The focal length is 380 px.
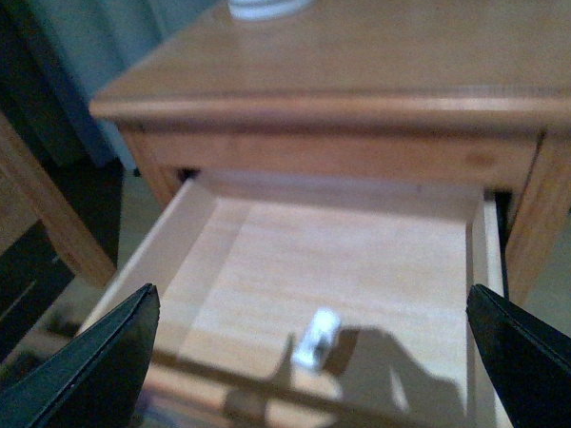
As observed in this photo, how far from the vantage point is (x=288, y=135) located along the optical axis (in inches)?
13.81

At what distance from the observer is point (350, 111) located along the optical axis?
1.030 feet

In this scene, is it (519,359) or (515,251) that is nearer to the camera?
(519,359)

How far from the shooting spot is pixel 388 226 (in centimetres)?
42.6

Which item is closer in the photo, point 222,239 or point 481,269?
point 481,269

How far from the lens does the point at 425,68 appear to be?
0.345m

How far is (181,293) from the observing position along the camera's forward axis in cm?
41.0

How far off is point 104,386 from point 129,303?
0.019 m

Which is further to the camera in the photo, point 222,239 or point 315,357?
point 222,239

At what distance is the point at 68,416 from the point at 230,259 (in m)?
0.373

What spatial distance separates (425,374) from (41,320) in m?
0.842

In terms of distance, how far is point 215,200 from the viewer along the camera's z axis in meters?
0.507

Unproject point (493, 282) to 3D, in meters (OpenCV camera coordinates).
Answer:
(0.159, 0.053, 0.290)

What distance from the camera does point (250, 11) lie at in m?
0.541

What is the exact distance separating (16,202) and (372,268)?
0.633m

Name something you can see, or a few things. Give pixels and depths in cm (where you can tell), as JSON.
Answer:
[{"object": "drawer", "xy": [337, 248], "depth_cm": 41.9}, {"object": "medicine bottle", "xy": [317, 339]}]

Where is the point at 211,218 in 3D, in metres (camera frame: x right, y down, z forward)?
(-0.096, 0.006, 0.491)

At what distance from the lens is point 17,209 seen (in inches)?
26.16
